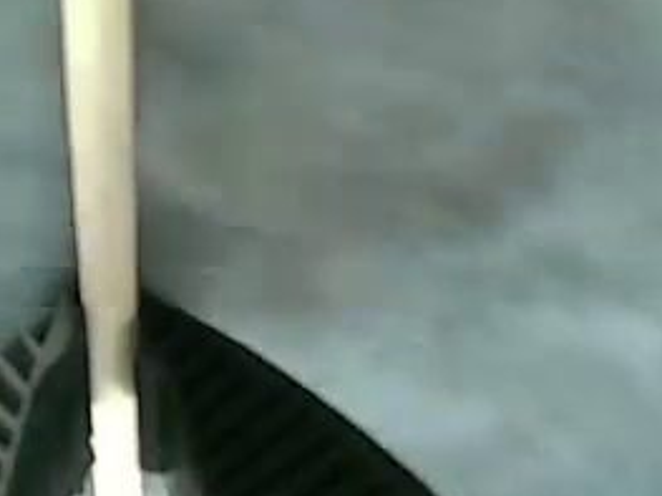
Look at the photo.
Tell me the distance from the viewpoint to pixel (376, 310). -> Around 12.9 cm.
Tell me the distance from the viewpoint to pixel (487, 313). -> Around 13.5 cm.
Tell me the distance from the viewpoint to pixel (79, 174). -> Around 10.5 cm.
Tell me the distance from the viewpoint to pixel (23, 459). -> Around 10.0 cm.
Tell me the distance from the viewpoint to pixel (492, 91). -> Around 11.5 cm.
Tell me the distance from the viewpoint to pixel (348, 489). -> Around 9.9 cm.
